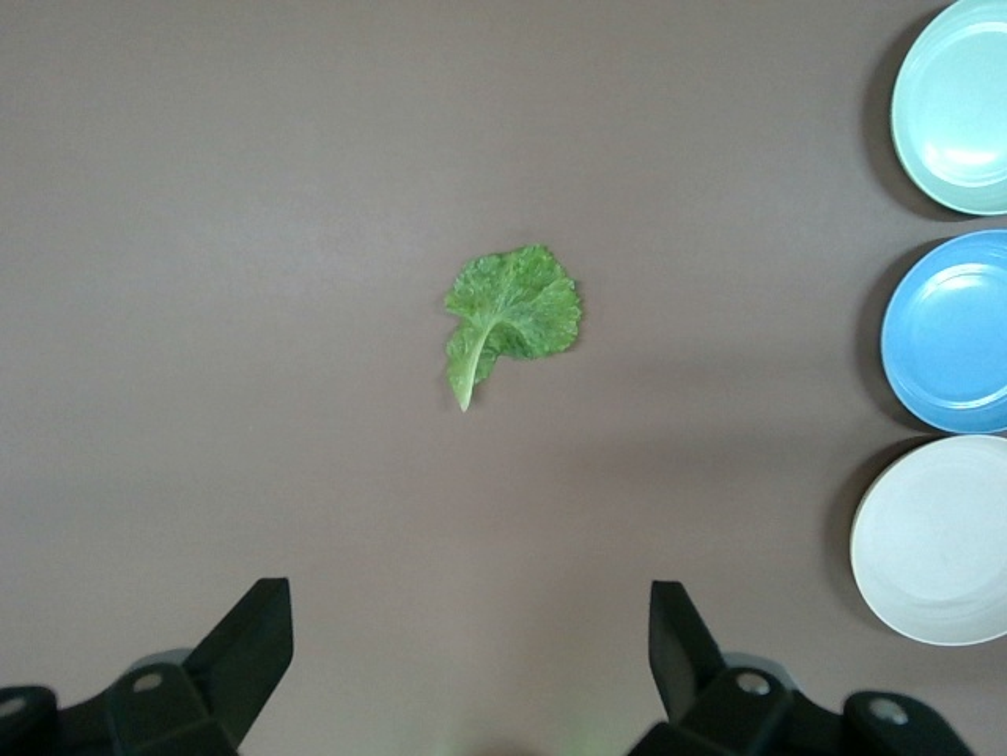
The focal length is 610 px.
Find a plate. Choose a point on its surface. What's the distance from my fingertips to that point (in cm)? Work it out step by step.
Where the fingertips would meet: pixel (470, 615), depth ≈ 16.4 cm
Plate: pixel (929, 555), depth ≈ 62.8 cm
Ahead = object depth - fingertip depth = 62.8 - 16.4 = 46.4 cm
Right of the fingertips ≈ 44.8 cm
Down from the fingertips ≈ 11.5 cm
Straight-line distance = √(ahead² + right² + down²) = √(46.4² + 44.8² + 11.5²) = 65.5 cm
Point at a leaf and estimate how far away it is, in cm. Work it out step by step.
Location: (515, 300)
Edges: (445, 348), (567, 275)
Apparent span = √((567 - 445)² + (348 - 275)²) = 142 px
Physical span ≈ 13.9 cm
Distance from the camera = focal length × physical span / apparent span = 610 × 13.9 / 142 = 59.7 cm
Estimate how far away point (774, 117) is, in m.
0.58
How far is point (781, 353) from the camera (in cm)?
61.2
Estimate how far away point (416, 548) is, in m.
0.65
